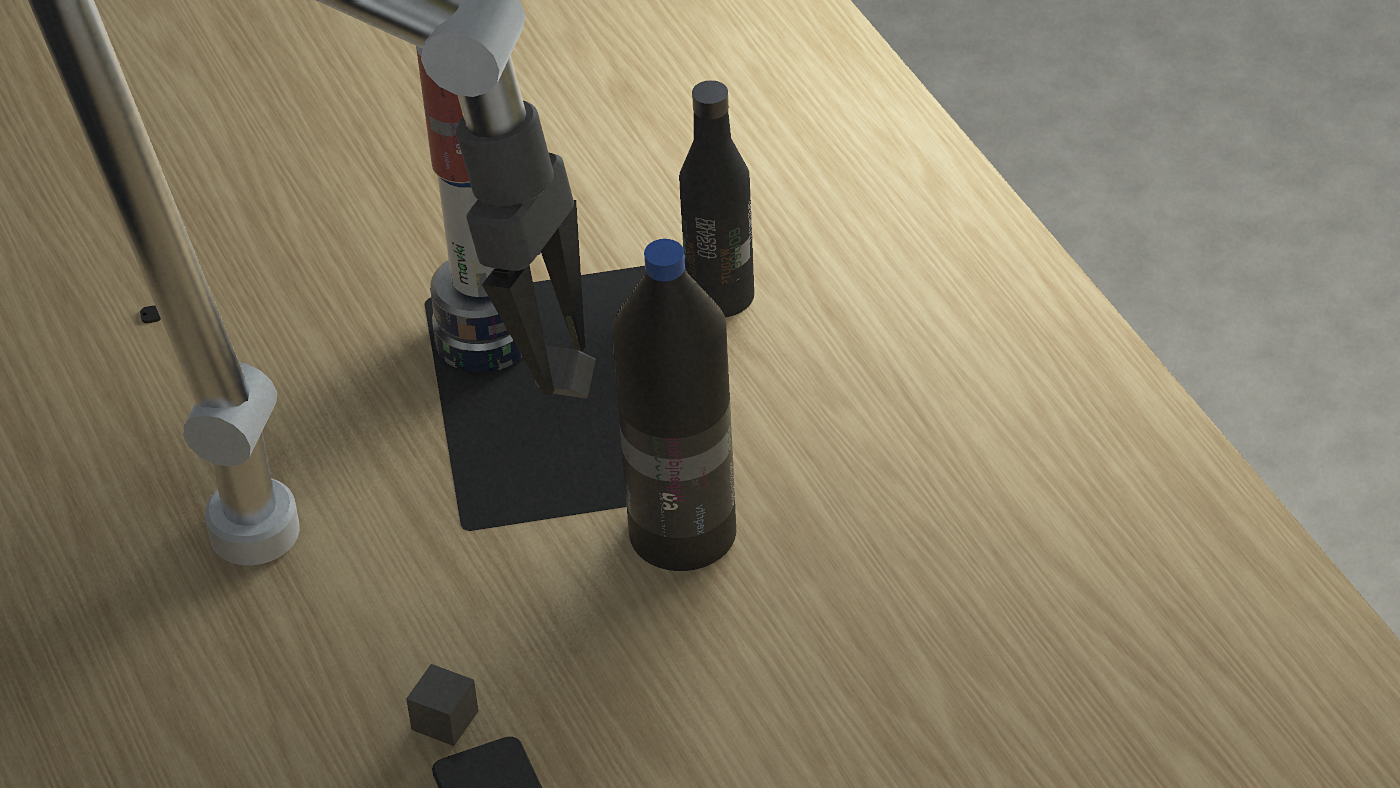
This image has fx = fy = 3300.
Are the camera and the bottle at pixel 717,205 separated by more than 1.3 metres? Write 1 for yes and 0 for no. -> 1
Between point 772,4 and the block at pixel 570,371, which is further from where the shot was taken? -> point 772,4
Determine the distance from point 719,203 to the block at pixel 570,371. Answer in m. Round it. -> 0.4
